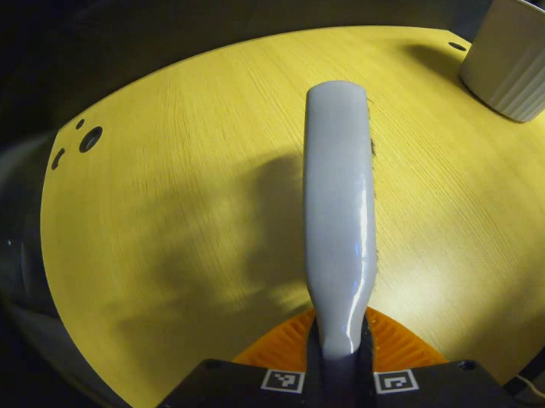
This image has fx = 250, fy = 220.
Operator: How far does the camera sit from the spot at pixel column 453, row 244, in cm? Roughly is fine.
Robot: 16cm
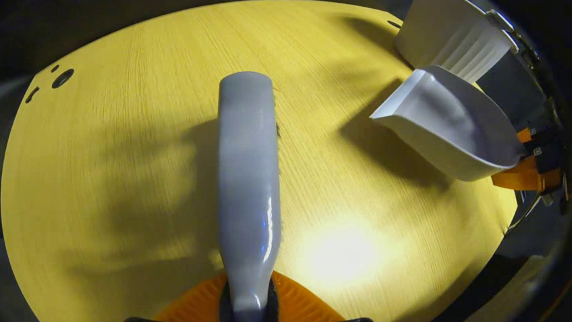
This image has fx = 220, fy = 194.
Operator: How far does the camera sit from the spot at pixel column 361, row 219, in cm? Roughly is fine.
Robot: 19cm
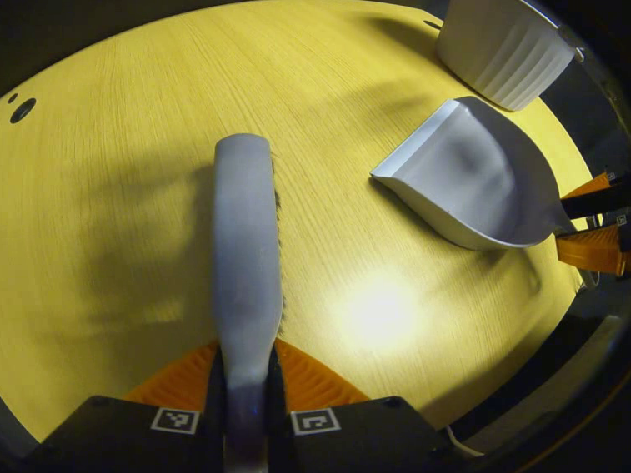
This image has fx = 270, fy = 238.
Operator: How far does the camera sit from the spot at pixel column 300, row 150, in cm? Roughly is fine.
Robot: 20cm
